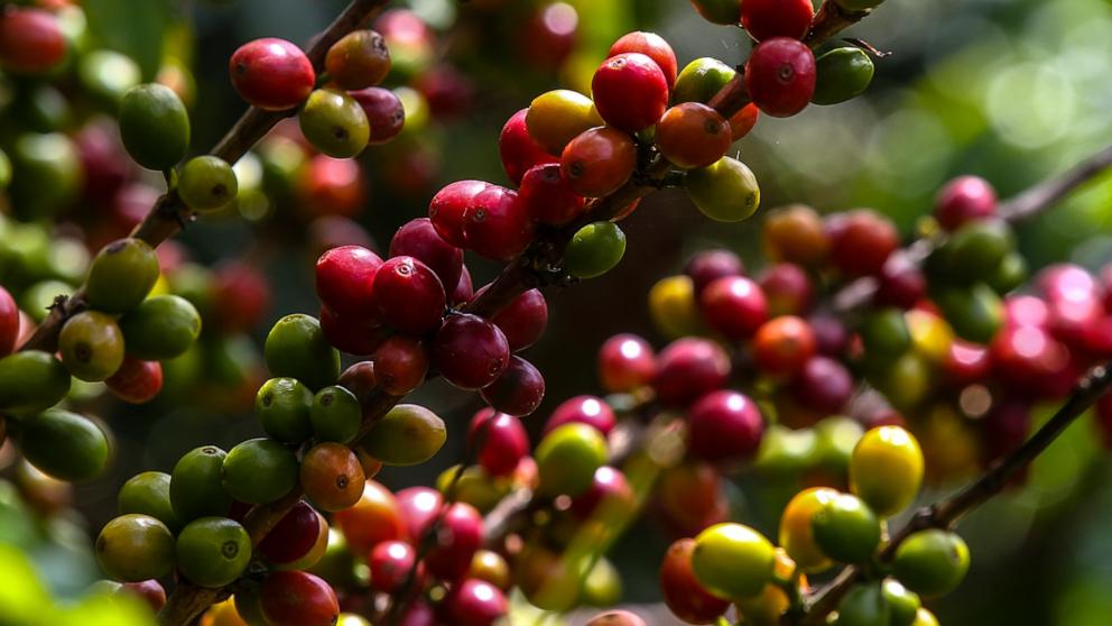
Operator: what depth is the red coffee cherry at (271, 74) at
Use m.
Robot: 0.33 metres
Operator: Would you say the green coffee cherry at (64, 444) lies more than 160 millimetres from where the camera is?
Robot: Yes
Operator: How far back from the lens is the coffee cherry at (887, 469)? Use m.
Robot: 0.35 metres
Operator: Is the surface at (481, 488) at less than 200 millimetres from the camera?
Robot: No
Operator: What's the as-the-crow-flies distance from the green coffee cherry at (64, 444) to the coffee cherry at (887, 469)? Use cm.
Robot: 14 centimetres
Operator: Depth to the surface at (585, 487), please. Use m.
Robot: 0.39 metres
